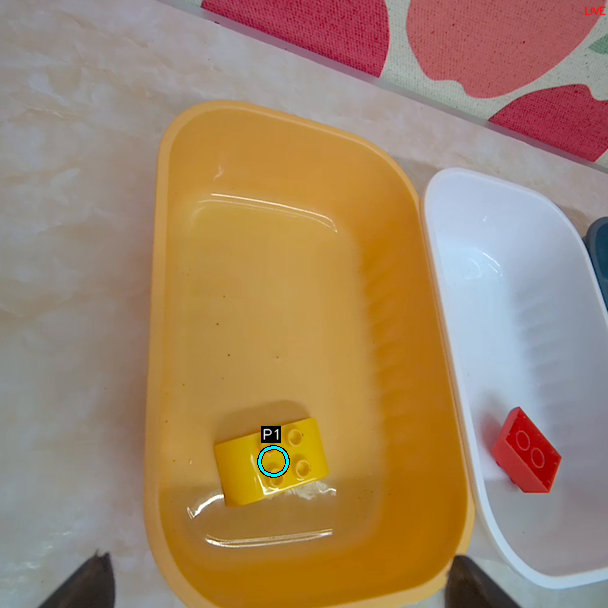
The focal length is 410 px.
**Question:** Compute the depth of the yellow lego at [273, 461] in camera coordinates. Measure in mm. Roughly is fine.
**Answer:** Looks like 221 millimeters.

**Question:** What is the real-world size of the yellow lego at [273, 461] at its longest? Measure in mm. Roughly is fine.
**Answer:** around 59 millimeters

